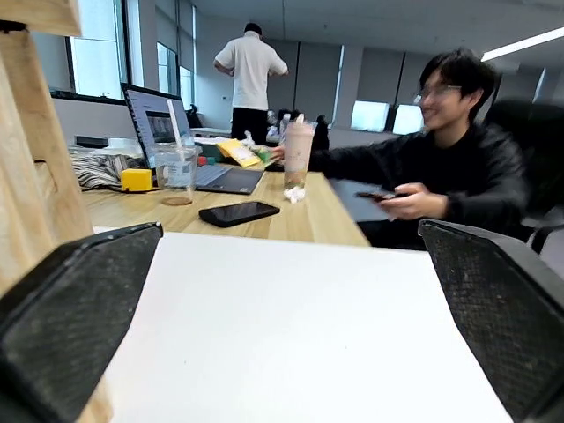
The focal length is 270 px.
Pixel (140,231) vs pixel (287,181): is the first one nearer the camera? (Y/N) Y.
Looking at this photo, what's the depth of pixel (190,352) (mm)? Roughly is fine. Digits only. 207
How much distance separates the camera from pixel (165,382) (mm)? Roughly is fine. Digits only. 182
